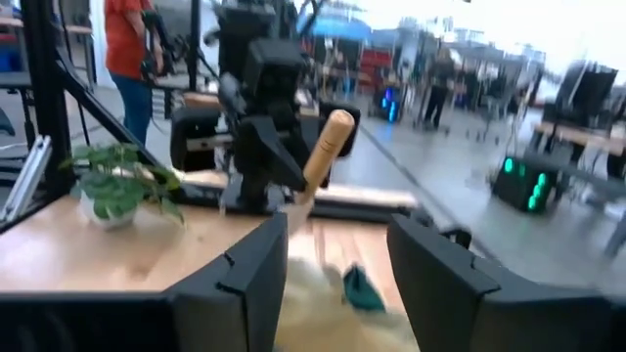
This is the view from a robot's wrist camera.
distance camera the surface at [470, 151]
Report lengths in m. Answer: Looks like 5.12 m.
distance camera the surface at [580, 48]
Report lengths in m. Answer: Looks like 3.73 m.
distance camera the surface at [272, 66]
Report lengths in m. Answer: Looks like 0.30 m.
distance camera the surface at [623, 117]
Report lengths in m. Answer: Looks like 3.05 m.
